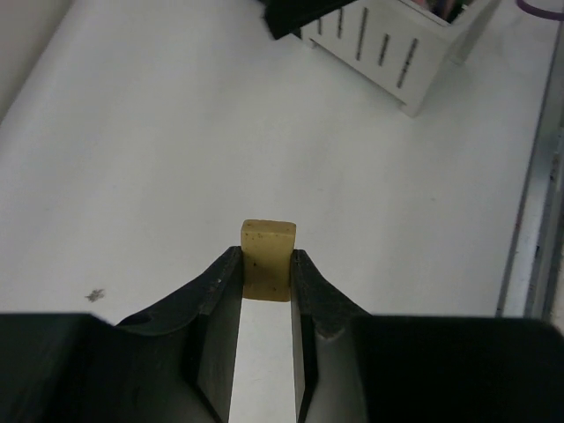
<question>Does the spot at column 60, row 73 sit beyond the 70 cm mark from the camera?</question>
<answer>No</answer>
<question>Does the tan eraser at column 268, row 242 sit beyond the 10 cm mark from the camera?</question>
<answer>Yes</answer>
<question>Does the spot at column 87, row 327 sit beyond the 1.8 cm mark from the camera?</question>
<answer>Yes</answer>
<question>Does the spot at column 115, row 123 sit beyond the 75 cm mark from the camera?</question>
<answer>No</answer>
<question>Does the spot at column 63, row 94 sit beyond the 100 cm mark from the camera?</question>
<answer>No</answer>
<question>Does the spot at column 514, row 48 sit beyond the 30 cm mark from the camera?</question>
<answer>Yes</answer>
